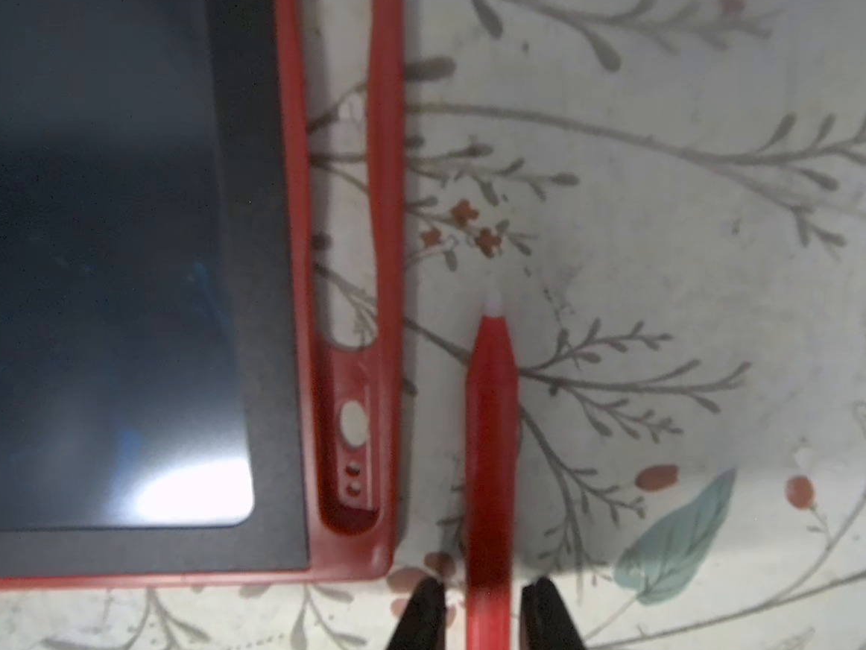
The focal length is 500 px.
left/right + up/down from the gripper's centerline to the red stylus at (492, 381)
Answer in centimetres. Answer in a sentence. The gripper is lined up with the red stylus at (492, 381) once it moves 0.1 cm left and 4.1 cm up.
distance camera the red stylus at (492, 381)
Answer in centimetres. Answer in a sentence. The range from the camera to the red stylus at (492, 381) is 8.6 cm.
